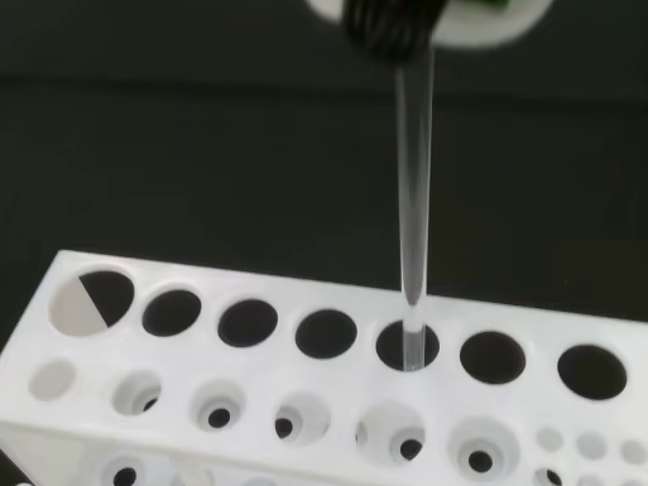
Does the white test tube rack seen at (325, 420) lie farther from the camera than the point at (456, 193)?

No

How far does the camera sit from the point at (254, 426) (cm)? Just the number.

24.8

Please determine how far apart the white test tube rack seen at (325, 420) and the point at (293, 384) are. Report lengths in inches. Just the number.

0.6

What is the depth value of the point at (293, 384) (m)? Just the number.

0.255

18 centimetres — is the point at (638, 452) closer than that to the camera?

No

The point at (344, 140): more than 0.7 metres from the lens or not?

No

